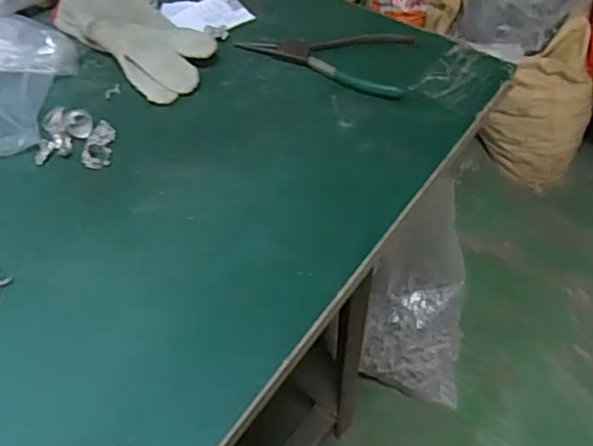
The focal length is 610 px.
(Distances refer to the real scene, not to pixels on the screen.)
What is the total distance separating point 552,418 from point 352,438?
361 mm

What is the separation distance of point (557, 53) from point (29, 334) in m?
1.200

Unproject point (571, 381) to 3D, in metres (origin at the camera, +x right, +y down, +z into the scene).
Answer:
(0.507, 0.291, 1.123)

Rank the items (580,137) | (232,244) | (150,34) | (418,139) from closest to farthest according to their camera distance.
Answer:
(232,244) → (418,139) → (150,34) → (580,137)

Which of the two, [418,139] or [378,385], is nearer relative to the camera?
[418,139]

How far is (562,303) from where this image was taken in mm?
1203

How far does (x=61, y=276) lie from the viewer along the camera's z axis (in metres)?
0.452

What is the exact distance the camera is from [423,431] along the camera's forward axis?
3.537ft

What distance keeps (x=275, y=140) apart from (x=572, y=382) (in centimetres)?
87.3

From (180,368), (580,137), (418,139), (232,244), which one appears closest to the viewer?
(180,368)

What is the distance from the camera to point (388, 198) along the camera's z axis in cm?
47.8

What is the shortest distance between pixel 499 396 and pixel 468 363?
113 mm

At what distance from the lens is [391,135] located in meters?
0.522

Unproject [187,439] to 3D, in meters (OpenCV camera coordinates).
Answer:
(-0.068, 0.135, 0.381)

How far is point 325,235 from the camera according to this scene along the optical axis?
0.463 metres

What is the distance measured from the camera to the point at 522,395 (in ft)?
3.638

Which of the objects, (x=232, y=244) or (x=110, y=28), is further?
(x=110, y=28)

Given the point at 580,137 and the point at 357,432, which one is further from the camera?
the point at 580,137

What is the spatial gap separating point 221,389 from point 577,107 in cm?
118.1

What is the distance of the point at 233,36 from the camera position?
60.6 centimetres

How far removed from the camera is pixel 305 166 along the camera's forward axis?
0.510 metres

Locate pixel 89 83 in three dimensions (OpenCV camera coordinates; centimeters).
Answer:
(-19.7, -13.3, 58.1)

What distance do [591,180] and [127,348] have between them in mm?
1300
